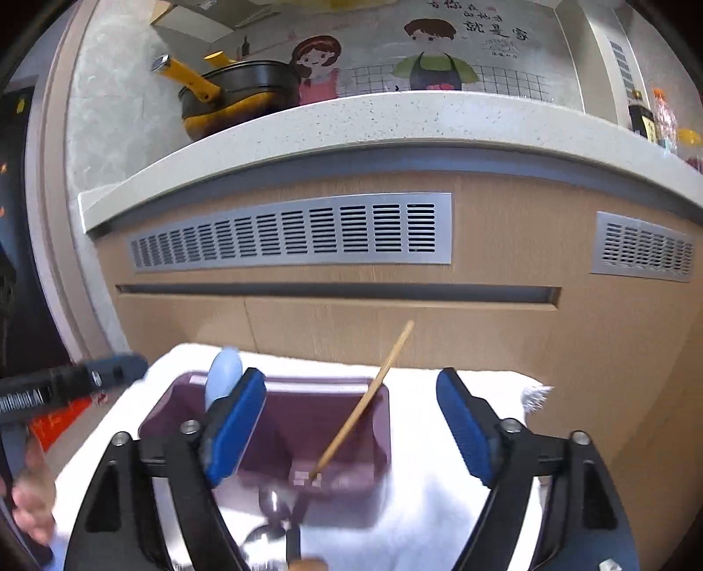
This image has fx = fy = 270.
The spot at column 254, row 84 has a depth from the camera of 16.1 in.
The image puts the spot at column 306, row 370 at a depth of 14.7 in.
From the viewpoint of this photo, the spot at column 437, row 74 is 23.0 in away.
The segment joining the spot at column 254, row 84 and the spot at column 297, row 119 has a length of 13.4 in.
